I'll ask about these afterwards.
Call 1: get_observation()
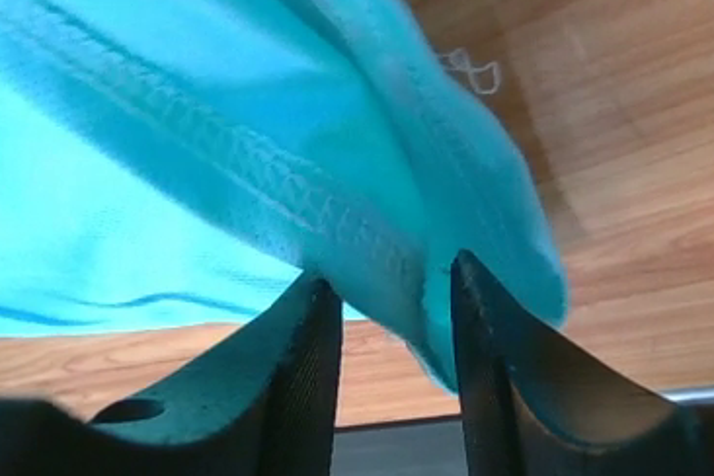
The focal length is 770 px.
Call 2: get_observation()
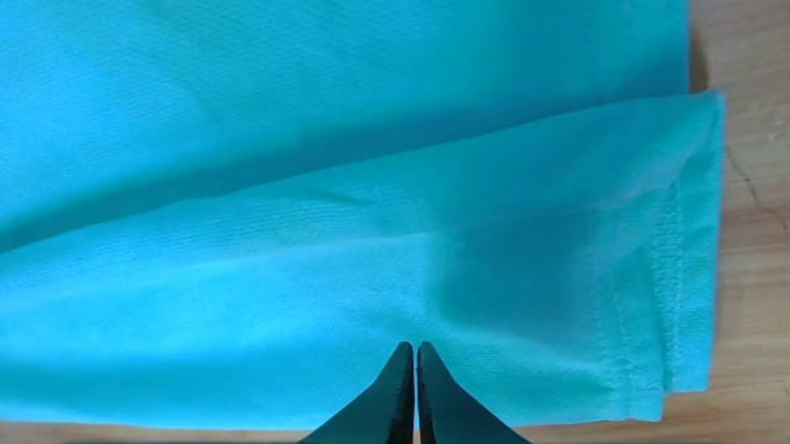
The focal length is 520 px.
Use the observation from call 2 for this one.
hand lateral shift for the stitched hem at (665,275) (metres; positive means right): 0.064
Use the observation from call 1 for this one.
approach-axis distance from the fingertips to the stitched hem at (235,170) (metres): 0.010
